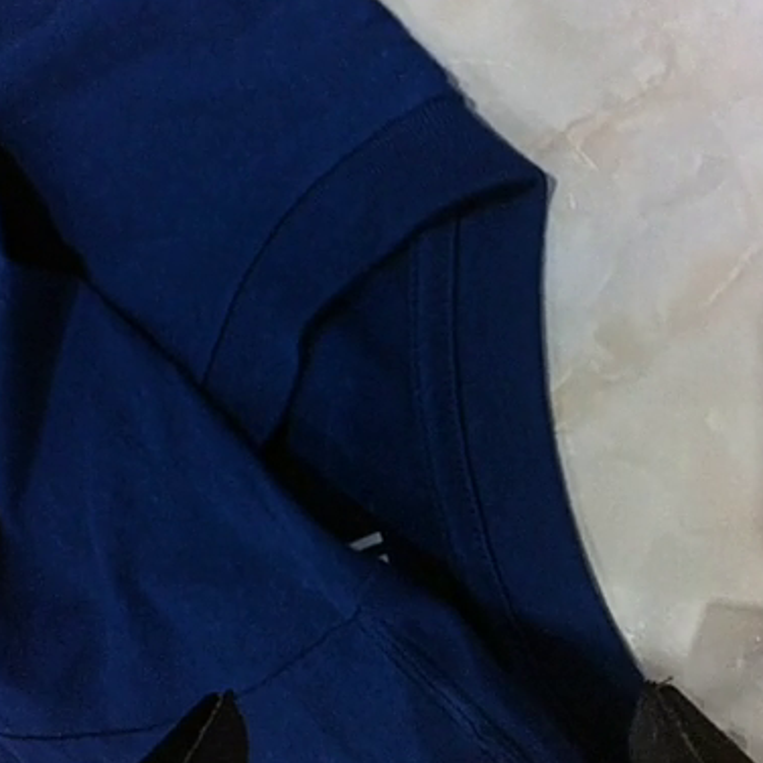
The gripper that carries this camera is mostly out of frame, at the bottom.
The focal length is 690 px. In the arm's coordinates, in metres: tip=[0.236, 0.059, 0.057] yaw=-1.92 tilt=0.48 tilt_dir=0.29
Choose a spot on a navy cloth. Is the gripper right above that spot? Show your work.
Navy cloth: at (228, 244)
Spot straight below the gripper: (505, 614)
Offset right in the image ≈ -0.061 m
Offset up in the image ≈ 0.080 m
Image right, in the arm's axes = (cos(yaw), sin(yaw)) = (cos(-1.92), sin(-1.92)) = (-0.342, -0.940)
Image up, in the arm's axes = (-sin(yaw), cos(yaw)) = (0.940, -0.342)
Move = offset right * image right + offset up * image up = -0.061 * (-0.342, -0.940) + 0.080 * (0.940, -0.342) = (0.096, 0.030) m
Target = tip + move = (0.236, 0.059) + (0.096, 0.030) = (0.332, 0.089) m
Distance to move = sqrt(0.096^2 + 0.030^2) = 0.101 m
Lined up (within 0.02 m)? 0.101 >= 0.02, so no
